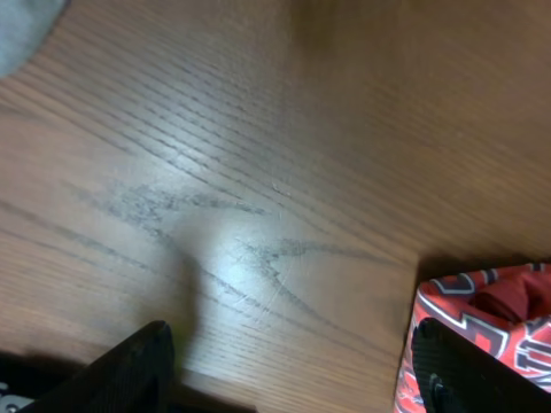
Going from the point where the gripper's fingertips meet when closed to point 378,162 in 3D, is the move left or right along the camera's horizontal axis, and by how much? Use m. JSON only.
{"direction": "right", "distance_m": 0.062}

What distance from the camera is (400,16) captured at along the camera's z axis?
19.8 centimetres

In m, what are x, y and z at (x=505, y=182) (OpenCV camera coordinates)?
(0.155, -0.016, 0.242)

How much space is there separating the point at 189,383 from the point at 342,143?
241 millimetres

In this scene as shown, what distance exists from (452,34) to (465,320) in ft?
0.583

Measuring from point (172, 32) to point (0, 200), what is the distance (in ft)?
0.508

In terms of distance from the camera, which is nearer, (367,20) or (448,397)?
(448,397)

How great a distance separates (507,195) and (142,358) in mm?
255

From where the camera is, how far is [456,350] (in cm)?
7.2

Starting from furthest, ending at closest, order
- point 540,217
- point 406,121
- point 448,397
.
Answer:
point 540,217 > point 406,121 > point 448,397

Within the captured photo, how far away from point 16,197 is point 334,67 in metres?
0.213

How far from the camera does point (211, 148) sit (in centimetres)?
23.0

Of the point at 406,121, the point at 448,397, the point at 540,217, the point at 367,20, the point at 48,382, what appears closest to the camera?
the point at 448,397

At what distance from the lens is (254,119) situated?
223 mm

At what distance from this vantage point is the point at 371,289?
0.280 m

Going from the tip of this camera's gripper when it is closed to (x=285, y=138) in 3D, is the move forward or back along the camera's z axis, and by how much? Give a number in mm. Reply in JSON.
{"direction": "forward", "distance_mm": 133}

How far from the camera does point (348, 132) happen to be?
22.7cm

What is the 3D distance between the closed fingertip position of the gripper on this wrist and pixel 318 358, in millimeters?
240

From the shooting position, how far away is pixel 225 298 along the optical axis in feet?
0.925

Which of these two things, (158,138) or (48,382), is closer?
(158,138)

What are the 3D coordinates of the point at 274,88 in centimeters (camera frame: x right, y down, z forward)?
(0.0, -6.8, 21.5)

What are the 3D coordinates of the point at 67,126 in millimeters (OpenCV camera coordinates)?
(-122, -47, 223)

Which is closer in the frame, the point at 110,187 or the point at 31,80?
the point at 31,80

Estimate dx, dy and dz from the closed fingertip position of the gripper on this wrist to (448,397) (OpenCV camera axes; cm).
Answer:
(3.3, 0.7, -1.7)

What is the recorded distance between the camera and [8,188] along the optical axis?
24.0 cm

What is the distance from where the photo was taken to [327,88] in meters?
0.215

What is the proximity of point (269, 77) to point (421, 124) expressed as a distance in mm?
97
